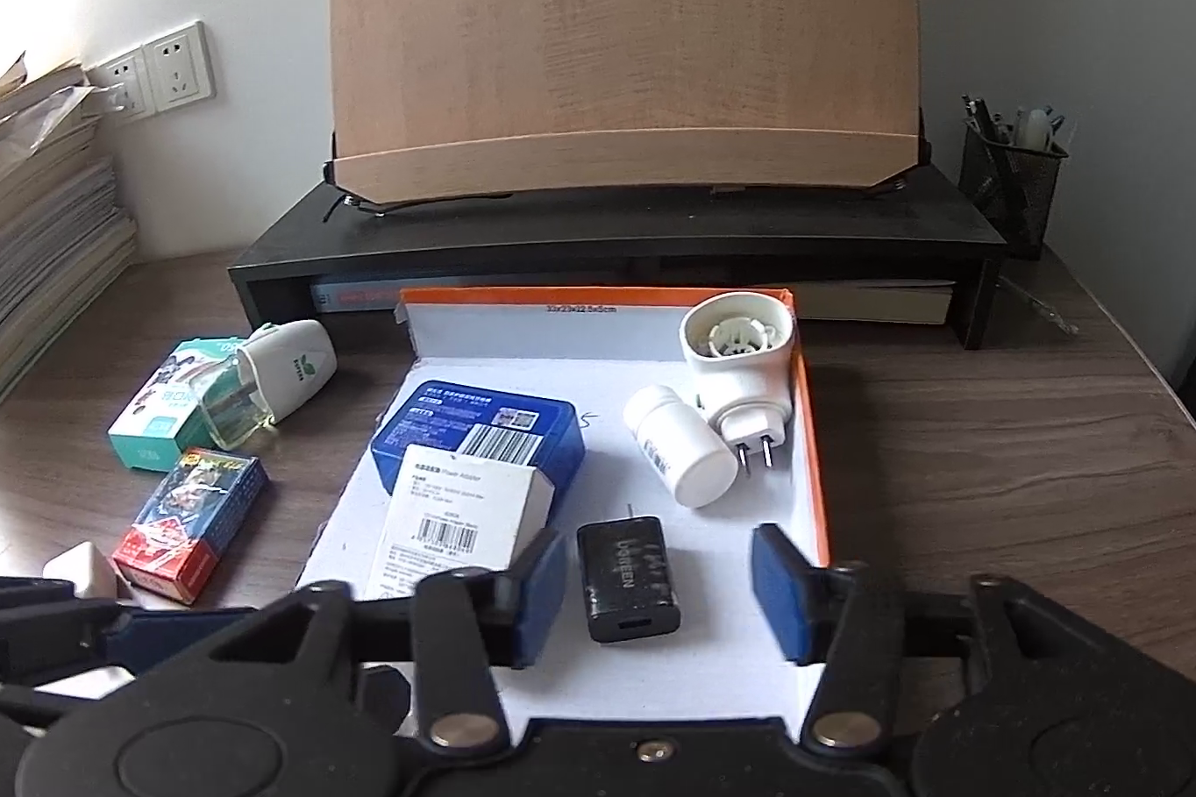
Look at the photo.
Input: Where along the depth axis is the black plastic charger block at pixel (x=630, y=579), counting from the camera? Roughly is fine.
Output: The black plastic charger block at pixel (x=630, y=579) sits about 24 cm away.
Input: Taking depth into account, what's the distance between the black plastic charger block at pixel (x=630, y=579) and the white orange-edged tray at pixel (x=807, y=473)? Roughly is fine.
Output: ~8 cm
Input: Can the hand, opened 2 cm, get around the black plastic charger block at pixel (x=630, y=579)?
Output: no
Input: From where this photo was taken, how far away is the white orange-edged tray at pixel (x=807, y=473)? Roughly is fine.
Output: Estimated at 25 cm.
